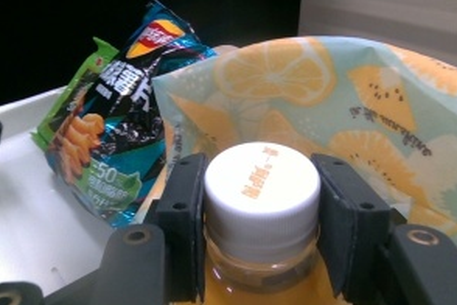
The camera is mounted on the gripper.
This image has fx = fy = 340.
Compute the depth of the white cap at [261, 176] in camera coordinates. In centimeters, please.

Around 9.0 cm.

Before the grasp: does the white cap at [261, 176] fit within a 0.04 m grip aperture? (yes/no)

yes

